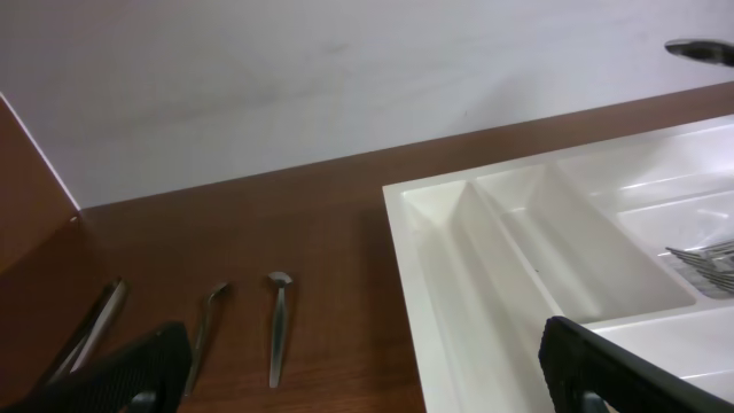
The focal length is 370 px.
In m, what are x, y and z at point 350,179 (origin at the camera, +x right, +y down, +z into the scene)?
(-0.027, -0.042, 0.556)

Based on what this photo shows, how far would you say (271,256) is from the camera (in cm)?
43.0

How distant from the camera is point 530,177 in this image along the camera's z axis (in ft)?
1.286

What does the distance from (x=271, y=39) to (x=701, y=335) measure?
56.2cm

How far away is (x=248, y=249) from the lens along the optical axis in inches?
17.74

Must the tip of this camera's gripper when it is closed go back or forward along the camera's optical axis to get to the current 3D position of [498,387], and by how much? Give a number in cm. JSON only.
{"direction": "forward", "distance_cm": 15.8}

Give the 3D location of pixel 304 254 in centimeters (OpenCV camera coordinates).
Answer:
(-7.2, 5.2, 42.1)

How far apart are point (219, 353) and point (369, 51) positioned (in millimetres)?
442

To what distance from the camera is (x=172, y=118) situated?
58.9 cm

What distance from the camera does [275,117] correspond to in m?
0.592

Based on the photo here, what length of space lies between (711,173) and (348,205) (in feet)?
1.333

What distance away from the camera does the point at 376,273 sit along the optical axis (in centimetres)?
36.9

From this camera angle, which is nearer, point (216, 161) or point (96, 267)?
point (96, 267)

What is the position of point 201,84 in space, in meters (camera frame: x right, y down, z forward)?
(-0.255, -0.188, 0.564)

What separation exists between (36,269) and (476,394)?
1.966ft

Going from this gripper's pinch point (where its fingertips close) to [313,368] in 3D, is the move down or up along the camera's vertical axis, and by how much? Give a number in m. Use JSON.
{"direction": "down", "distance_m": 0.093}

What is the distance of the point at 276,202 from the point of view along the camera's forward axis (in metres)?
0.538

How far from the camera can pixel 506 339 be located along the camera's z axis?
0.929ft

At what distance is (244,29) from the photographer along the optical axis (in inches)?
20.80

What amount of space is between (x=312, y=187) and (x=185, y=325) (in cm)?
26.3

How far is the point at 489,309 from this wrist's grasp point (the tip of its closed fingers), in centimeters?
24.3

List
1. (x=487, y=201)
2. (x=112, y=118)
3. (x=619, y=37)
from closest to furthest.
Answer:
(x=487, y=201) < (x=619, y=37) < (x=112, y=118)

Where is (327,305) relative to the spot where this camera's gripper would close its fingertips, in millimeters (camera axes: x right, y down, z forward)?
(-37, 57, 251)

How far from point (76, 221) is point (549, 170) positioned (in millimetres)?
729

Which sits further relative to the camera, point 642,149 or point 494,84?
point 494,84

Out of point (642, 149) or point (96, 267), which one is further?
point (96, 267)

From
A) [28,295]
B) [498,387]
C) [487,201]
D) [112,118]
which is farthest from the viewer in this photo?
[112,118]
